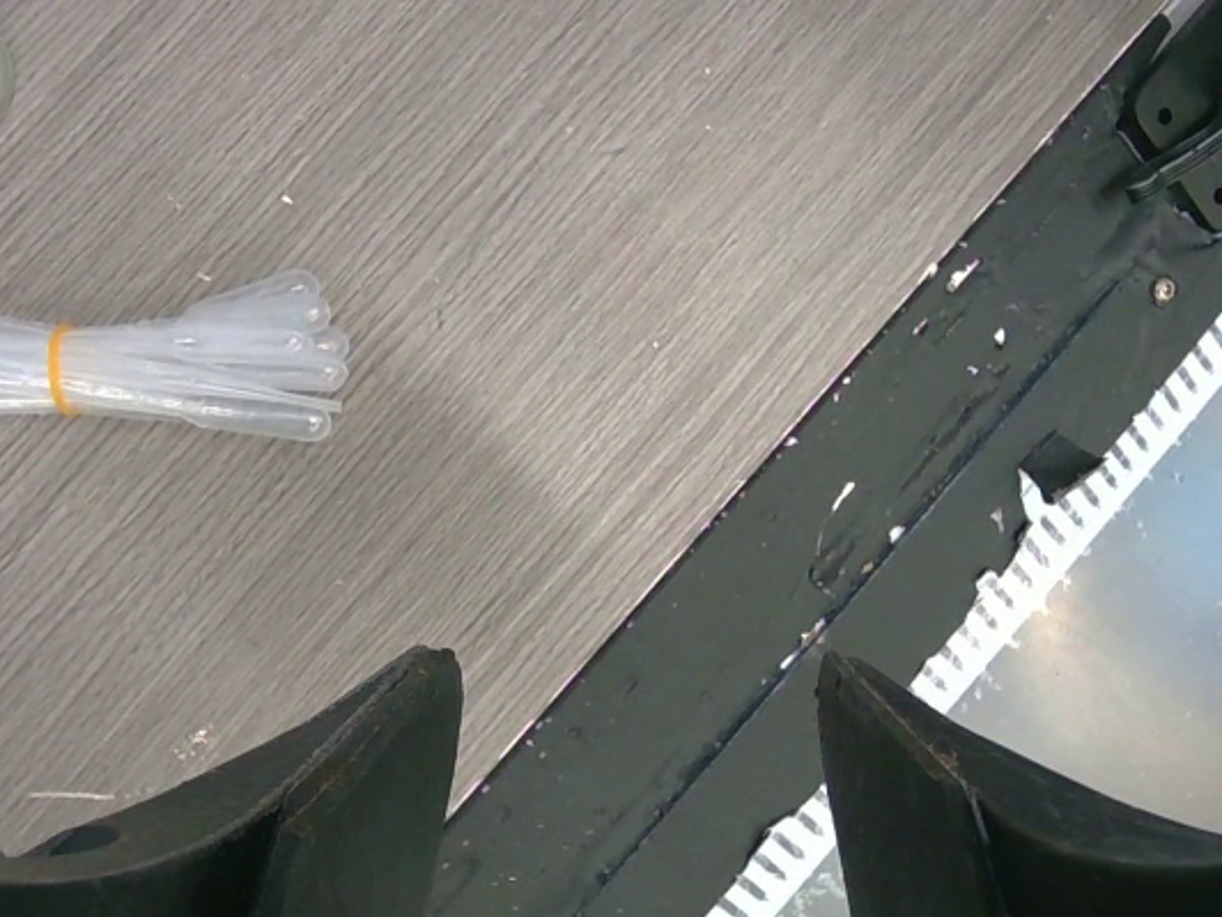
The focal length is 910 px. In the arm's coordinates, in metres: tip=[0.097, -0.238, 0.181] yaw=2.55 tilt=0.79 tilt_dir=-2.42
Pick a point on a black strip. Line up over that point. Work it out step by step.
Black strip: at (621, 817)
Going straight down, the gripper lands at: (517, 553)
Offset right in the picture ≈ 0.037 m
Offset up in the picture ≈ -0.099 m
Picture right, in the arm's axes = (cos(yaw), sin(yaw)) = (cos(2.55), sin(2.55)) = (-0.830, 0.558)
Picture up, in the arm's axes = (-sin(yaw), cos(yaw)) = (-0.558, -0.830)
Move = offset right * picture right + offset up * picture up = 0.037 * (-0.830, 0.558) + (-0.099) * (-0.558, -0.830) = (0.025, 0.103) m
Goal = tip + move = (0.097, -0.238) + (0.025, 0.103) = (0.122, -0.135) m
Length of the move = sqrt(0.025^2 + 0.103^2) = 0.106 m
Lined up already (within 0.02 m)? 0.106 >= 0.02, so no
